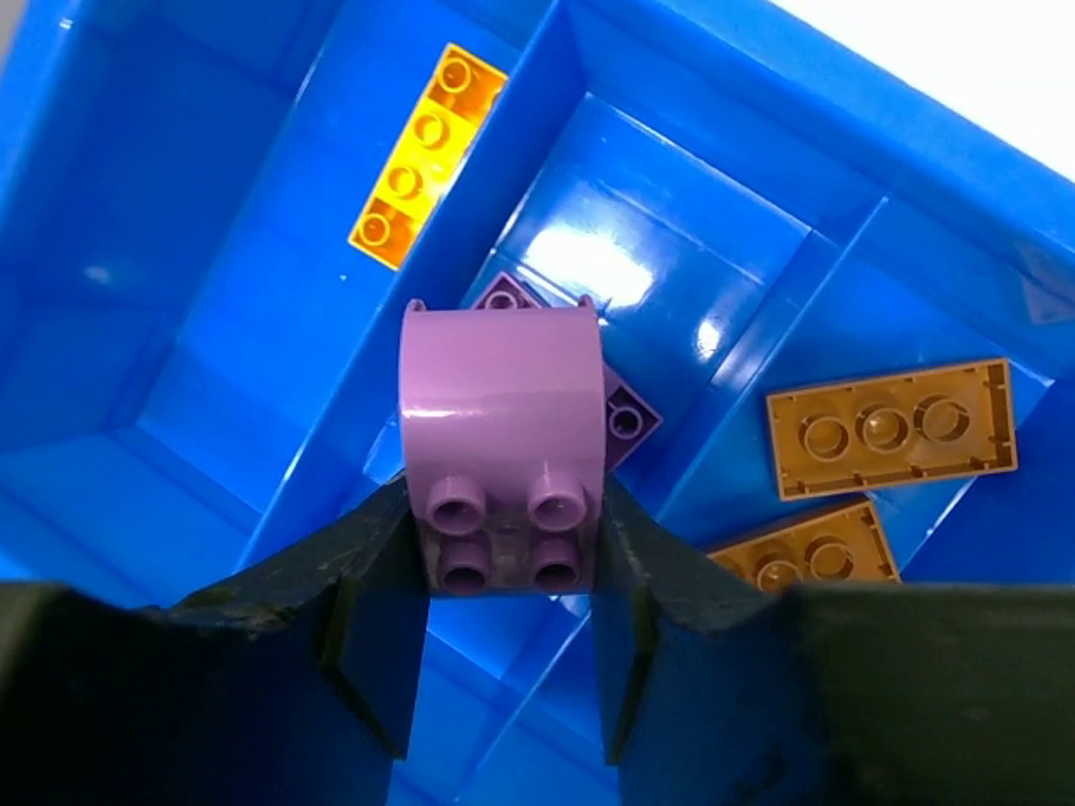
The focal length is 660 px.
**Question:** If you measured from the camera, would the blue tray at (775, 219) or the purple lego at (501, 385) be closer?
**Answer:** Going with the purple lego.

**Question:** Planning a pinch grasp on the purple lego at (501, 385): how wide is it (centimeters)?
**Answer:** 3.2 cm, roughly.

